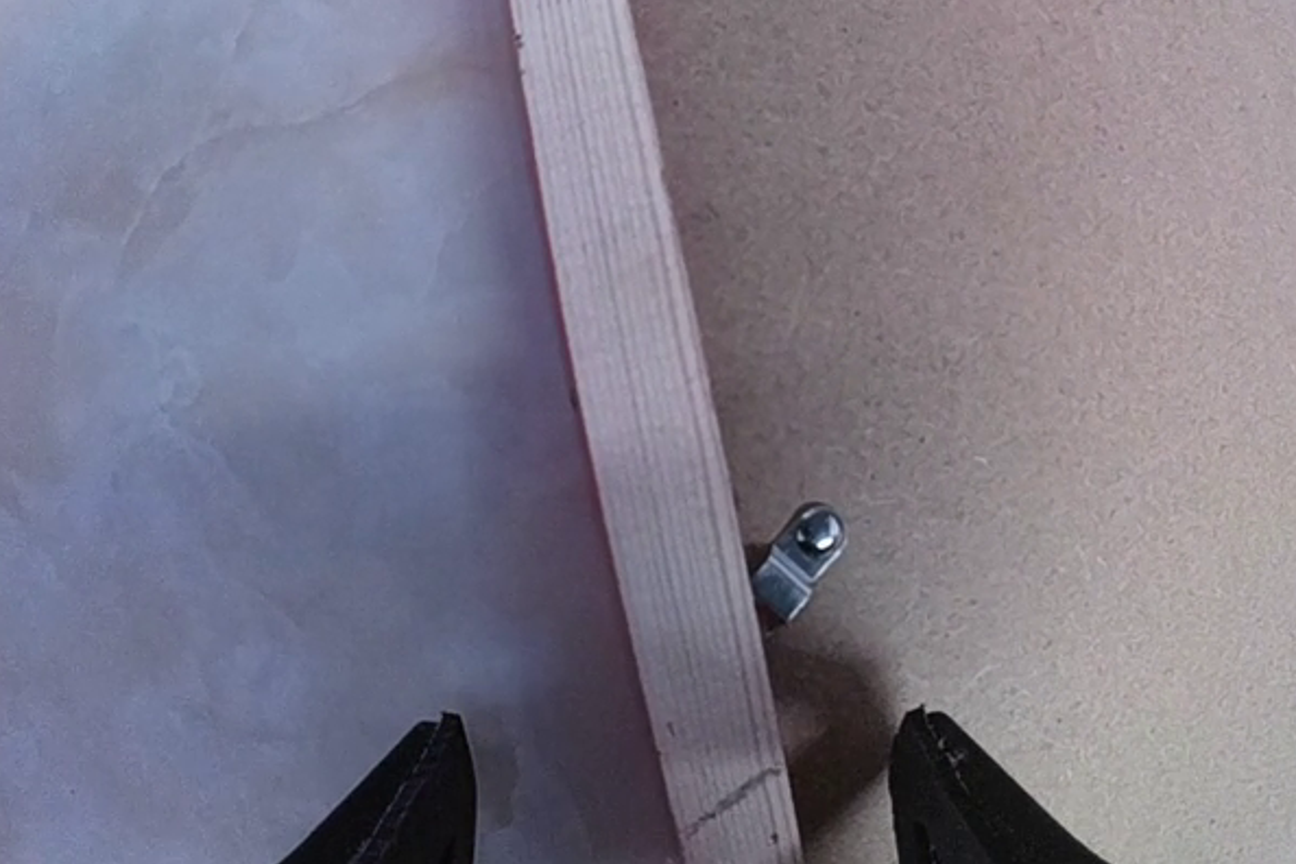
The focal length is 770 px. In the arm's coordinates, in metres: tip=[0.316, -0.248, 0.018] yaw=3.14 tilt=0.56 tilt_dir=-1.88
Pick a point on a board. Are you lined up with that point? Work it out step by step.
Board: at (1020, 245)
Going straight down, the gripper lands at: (681, 758)
Error right in the image ≈ 0.055 m
Error up in the image ≈ 0.071 m
Image right, in the arm's axes = (cos(yaw), sin(yaw)) = (cos(3.14), sin(3.14)) = (-1.000, 0.002)
Image up, in the arm's axes = (-sin(yaw), cos(yaw)) = (-0.002, -1.000)
Move = error right × image right + error up × image up = 0.055 × (-1.000, 0.002) + 0.071 × (-0.002, -1.000) = (-0.055, -0.071) m
Target = tip + move = (0.316, -0.248) + (-0.055, -0.071) = (0.261, -0.319) m
Length of the move = √((-0.055)² + (-0.071)²) = 0.090 m
Lined up (within 0.02 m)? 0.090 ≥ 0.02, so no
